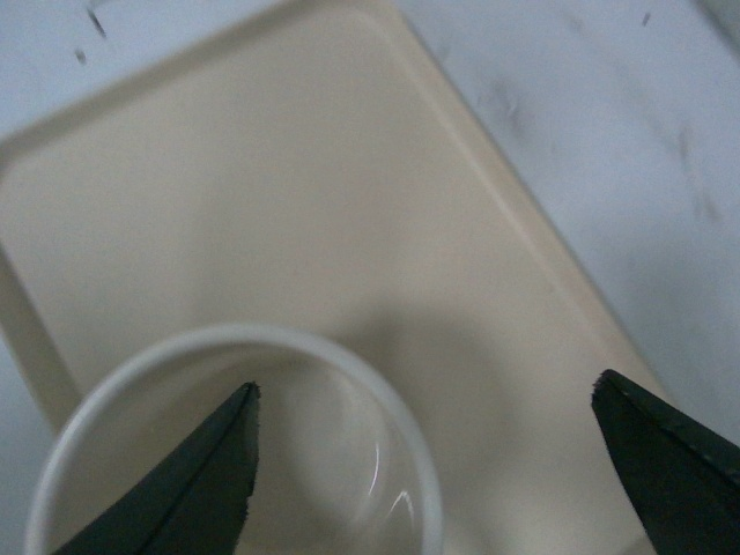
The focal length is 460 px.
Is the spot at pixel (446, 444) less than 40 centimetres out from the lens? Return a boolean.
=> True
Would you say the spot at pixel (391, 174) or the spot at pixel (642, 509) is farther from the camera?
=> The spot at pixel (391, 174)
Give me the depth of the spot at pixel (621, 186).
=> 23.1 centimetres
Depth of the spot at pixel (263, 319) from the viewer?
=> 20.2 centimetres
Let me know the depth of the spot at pixel (518, 123).
=> 23.5 centimetres
what is distance of the spot at pixel (715, 215) to the camera
=> 23.1 centimetres
